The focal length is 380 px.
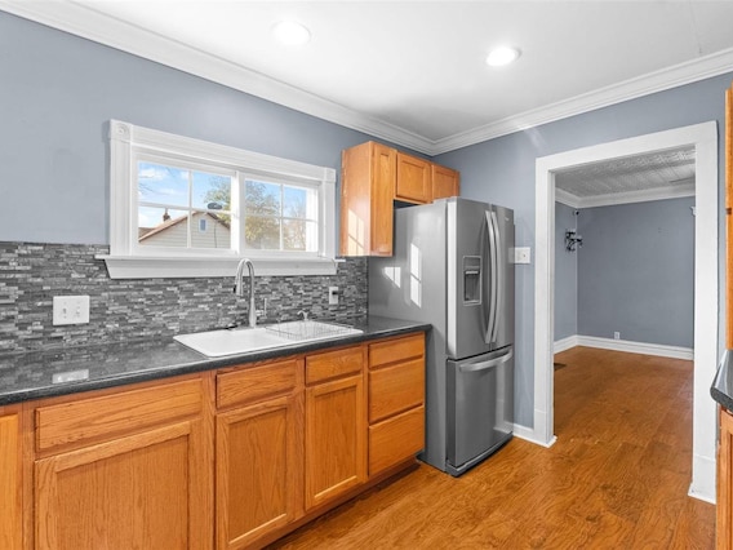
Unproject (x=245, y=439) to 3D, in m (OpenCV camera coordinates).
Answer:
(-0.52, 0.71, 1.63)

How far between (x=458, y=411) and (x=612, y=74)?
2.29m

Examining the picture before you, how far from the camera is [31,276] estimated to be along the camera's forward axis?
161cm

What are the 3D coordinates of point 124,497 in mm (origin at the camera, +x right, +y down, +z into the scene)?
(-850, 781, 1331)

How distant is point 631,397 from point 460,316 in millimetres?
2689

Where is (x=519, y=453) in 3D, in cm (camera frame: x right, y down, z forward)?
(109, 127, 268)

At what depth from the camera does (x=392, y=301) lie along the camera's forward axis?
109 inches

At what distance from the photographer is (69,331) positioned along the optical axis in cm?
169

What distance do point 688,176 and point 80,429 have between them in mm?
6435

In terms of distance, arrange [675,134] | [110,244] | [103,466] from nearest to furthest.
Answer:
[103,466] → [110,244] → [675,134]

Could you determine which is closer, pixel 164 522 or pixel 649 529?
pixel 164 522

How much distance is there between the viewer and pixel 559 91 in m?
2.50

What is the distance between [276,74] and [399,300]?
1660 millimetres

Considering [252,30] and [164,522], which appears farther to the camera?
[252,30]

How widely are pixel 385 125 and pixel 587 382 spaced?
143 inches

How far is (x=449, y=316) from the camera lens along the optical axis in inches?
95.7

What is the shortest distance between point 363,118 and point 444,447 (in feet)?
7.96

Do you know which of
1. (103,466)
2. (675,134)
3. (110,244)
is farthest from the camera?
(675,134)

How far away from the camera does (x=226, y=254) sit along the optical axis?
7.43ft

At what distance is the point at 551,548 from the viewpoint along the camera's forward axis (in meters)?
1.76

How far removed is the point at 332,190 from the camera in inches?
108

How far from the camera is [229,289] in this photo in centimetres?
222

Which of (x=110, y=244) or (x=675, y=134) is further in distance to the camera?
(x=675, y=134)
